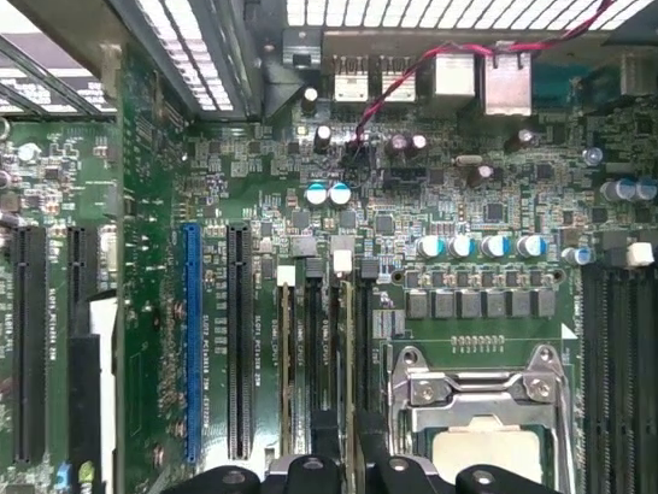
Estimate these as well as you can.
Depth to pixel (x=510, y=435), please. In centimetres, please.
18.8 cm.
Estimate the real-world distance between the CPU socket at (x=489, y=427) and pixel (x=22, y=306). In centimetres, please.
18.7 cm.
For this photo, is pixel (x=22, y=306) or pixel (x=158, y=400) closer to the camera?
Pixel (x=158, y=400).
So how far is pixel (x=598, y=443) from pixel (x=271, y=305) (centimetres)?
14.4 cm.
